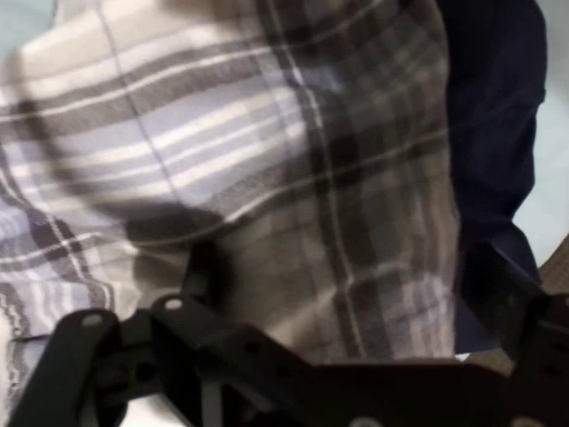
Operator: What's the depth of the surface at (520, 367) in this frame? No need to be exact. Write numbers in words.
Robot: three inches
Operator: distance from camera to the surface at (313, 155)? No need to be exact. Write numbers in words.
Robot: six inches
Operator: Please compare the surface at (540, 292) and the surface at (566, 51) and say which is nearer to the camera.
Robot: the surface at (540, 292)
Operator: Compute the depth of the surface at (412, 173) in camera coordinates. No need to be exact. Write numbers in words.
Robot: six inches
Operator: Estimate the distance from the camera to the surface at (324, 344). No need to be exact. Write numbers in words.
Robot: six inches
